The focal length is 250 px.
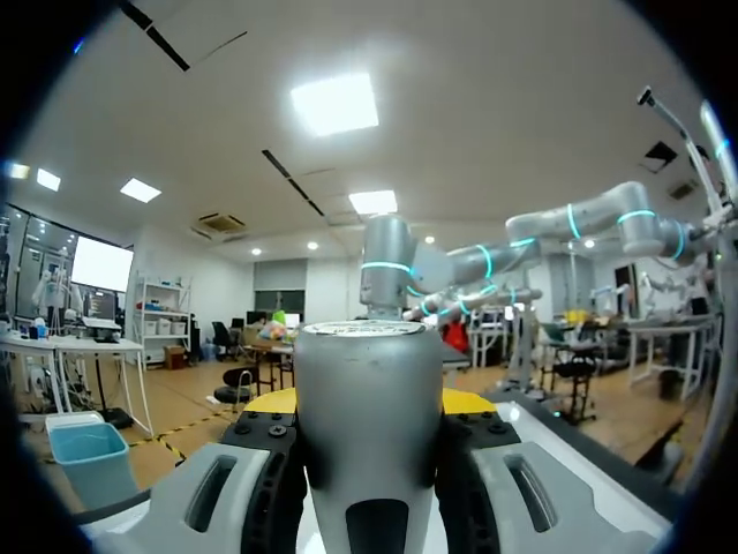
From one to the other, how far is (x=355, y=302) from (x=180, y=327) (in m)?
3.677

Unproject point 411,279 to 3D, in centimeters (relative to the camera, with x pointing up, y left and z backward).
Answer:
(1.2, -7.5, -50.2)

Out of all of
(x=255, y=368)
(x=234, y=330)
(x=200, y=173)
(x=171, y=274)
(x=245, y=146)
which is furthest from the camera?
(x=234, y=330)

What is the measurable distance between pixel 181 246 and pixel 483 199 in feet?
18.013

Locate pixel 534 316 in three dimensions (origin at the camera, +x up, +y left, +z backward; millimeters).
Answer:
(-286, -1459, -1879)

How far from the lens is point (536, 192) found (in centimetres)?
265.3

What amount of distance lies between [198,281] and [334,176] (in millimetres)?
3747

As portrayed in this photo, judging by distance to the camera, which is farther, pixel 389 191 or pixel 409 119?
pixel 389 191

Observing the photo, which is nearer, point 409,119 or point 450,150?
point 409,119

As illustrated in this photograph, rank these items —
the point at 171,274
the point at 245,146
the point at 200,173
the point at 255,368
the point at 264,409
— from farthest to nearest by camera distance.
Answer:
the point at 171,274
the point at 200,173
the point at 245,146
the point at 255,368
the point at 264,409

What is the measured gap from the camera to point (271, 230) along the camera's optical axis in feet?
13.483

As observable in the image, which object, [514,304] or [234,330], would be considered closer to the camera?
[514,304]

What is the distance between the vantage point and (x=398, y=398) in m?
0.064

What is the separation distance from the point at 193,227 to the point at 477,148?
15.313 feet

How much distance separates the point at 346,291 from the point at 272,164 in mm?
3280

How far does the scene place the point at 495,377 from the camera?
3260 millimetres

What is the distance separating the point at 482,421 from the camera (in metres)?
0.069

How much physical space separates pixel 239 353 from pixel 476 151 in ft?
18.465

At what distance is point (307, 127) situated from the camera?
70.84 inches

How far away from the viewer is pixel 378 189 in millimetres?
2972

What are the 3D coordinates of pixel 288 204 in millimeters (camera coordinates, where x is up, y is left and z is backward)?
(1164, 1237, -3239)

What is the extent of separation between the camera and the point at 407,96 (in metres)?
1.480

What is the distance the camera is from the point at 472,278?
0.606m
